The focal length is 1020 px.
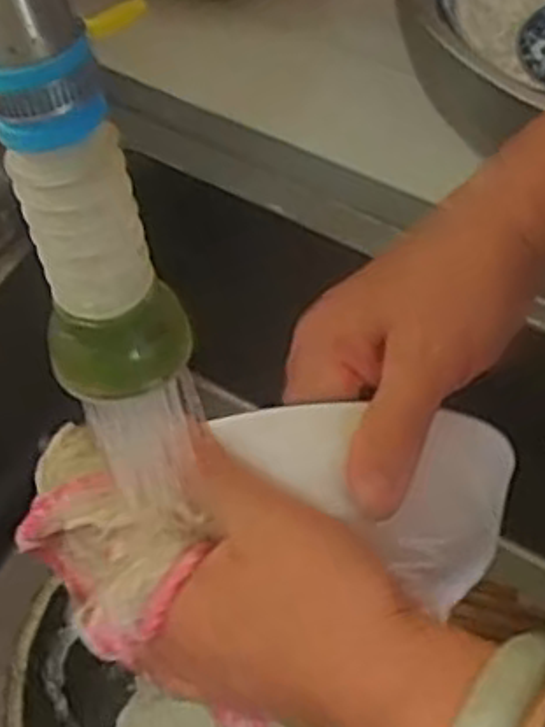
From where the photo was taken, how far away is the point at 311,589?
1.100 ft

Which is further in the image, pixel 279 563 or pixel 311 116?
pixel 311 116

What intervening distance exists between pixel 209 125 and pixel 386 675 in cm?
35.4

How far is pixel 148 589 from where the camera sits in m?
0.35

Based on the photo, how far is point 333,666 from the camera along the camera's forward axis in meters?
0.33

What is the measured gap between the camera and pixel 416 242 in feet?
1.21

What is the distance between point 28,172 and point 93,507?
16.2 cm

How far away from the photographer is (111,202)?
247 millimetres

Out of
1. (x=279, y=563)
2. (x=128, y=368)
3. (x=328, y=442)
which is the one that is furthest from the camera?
(x=328, y=442)

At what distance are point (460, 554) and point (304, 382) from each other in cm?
9.2

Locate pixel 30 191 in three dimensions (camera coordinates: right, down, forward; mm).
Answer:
(-58, -41, 238)

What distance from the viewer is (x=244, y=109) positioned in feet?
2.09

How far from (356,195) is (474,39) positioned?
12.1 cm

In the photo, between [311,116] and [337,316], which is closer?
[337,316]

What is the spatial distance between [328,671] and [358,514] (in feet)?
0.18

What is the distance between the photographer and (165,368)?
0.29 metres

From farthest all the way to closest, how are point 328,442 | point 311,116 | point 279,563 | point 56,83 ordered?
point 311,116
point 328,442
point 279,563
point 56,83

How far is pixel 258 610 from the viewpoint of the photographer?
0.34m

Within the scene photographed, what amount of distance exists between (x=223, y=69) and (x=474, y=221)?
305 mm

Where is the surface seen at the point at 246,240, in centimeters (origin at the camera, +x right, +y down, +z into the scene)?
(-1.8, -8.1, 66.9)

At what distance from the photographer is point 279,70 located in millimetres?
627

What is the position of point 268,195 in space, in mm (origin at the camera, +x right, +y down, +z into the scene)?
(-2, -93, 558)

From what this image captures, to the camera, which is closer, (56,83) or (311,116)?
(56,83)
